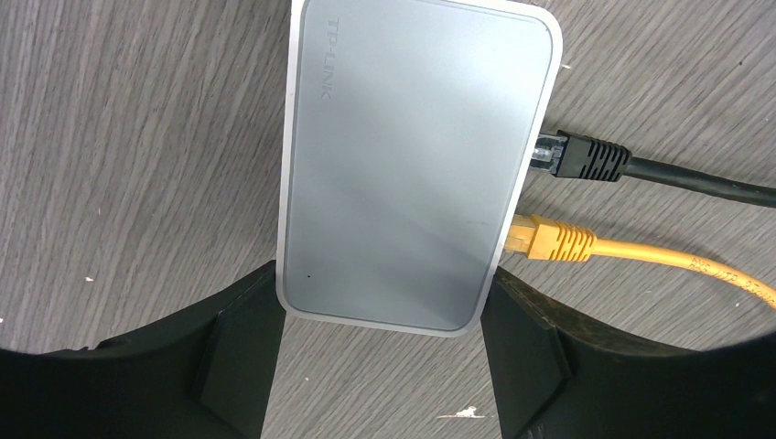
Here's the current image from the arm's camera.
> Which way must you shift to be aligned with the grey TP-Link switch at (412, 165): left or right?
Right.
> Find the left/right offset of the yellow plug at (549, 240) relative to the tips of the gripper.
Right by 57 mm.
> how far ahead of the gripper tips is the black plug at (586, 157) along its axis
12 mm.
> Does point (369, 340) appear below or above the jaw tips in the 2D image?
Below.
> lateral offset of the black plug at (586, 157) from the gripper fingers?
Right by 66 mm.
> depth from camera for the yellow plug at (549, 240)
132 mm.
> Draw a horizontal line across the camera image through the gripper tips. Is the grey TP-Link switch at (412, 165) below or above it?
Above.
